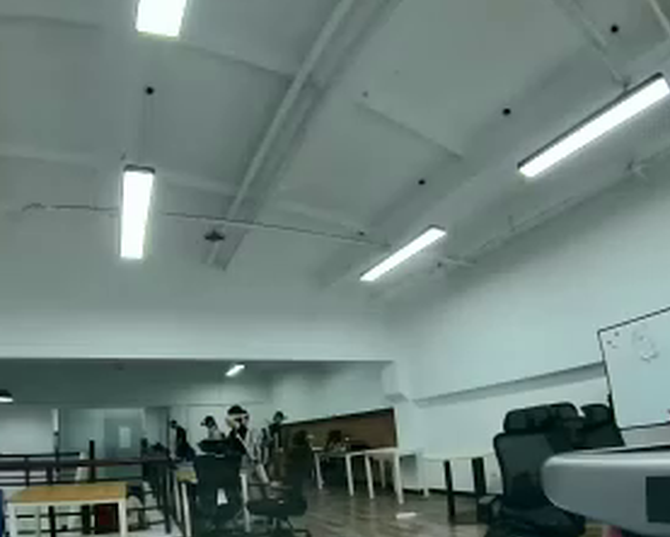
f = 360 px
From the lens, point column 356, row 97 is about 272 centimetres away.
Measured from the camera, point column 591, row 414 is 234 centimetres away.
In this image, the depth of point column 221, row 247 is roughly 432 centimetres.
